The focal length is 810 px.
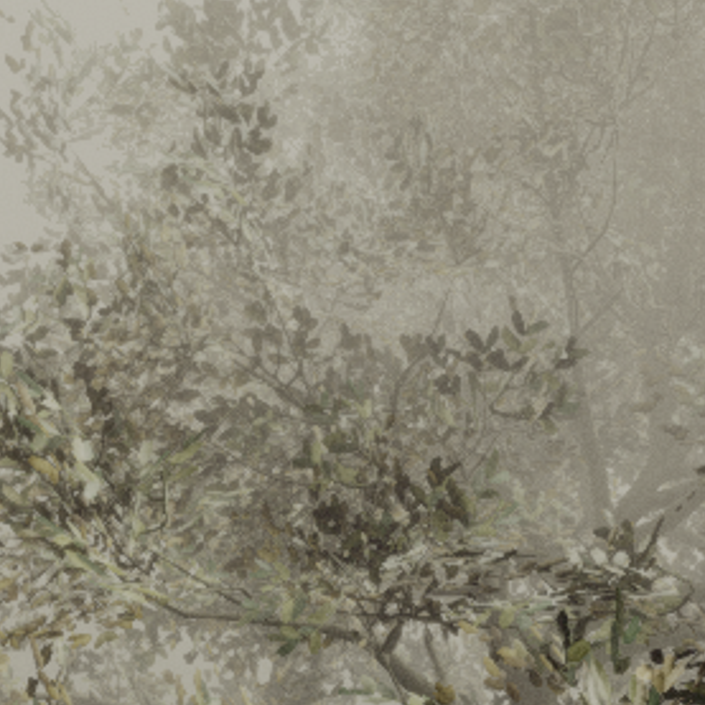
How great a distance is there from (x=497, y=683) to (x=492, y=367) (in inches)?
108

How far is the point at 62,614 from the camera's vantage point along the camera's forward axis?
16.2ft

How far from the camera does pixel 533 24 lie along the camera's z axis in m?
7.96

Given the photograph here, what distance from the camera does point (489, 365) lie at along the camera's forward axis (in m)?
6.13

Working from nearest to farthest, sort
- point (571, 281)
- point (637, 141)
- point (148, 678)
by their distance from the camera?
1. point (571, 281)
2. point (637, 141)
3. point (148, 678)

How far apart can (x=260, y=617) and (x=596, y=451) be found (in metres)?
5.04

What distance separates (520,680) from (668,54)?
662 centimetres

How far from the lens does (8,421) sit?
462 centimetres

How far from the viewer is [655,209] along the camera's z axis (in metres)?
9.78

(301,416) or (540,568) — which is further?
(301,416)

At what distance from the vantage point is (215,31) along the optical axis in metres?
8.86

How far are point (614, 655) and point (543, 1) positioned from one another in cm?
687

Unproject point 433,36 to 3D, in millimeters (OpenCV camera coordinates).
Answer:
(917, -3330, 9003)

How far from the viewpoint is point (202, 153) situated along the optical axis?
6379mm

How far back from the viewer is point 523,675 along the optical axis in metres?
7.17

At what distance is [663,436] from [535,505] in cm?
183

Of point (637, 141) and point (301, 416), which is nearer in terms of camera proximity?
point (301, 416)

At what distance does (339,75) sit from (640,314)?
6600 millimetres

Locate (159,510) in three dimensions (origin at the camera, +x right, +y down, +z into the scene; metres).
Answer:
(-1.60, 1.35, 6.92)

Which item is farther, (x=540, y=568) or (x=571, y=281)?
(x=571, y=281)

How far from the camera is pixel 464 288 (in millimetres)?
15398

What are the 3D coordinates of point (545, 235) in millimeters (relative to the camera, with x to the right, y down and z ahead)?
(2531, -1472, 10487)

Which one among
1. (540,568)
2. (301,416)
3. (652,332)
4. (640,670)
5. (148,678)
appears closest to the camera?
(640,670)
